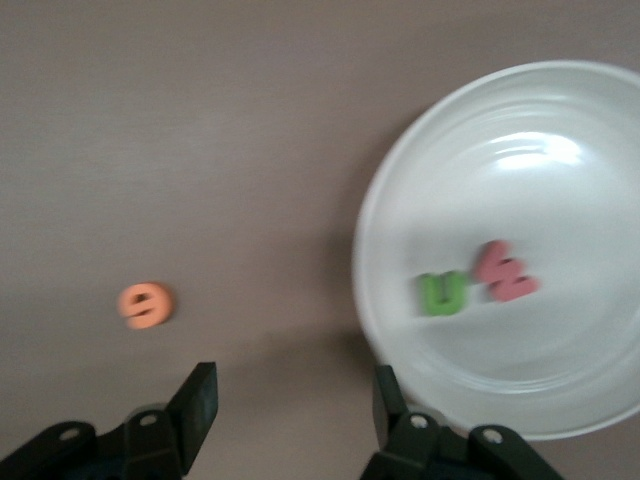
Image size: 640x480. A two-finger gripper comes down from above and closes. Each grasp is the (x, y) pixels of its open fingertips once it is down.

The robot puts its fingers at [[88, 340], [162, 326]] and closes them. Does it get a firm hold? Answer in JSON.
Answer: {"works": false, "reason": "slips"}

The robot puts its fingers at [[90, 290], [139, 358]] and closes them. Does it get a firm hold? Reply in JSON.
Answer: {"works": false, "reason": "misses"}

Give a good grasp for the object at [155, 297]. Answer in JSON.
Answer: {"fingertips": [[125, 268], [172, 338]]}

